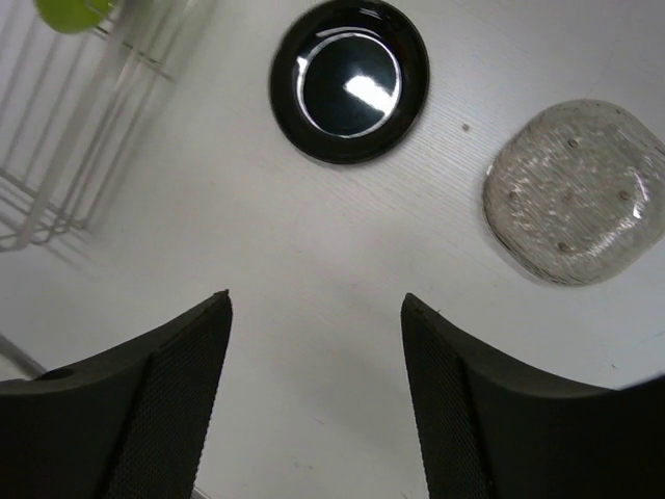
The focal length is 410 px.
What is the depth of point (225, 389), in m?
0.443
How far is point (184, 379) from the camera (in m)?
0.100
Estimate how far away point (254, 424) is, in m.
0.439
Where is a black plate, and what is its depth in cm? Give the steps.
Pixel: (349, 77)
Endpoints: (270, 82), (428, 82)
Span in the image = 428 - 270 = 158 px
Physical span ~ 14.8 cm
Distance from the camera = focal length * physical span / span in the image = 410 * 14.8 / 158 = 38.4 cm
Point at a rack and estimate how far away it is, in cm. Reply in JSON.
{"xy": [77, 93], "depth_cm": 44.6}
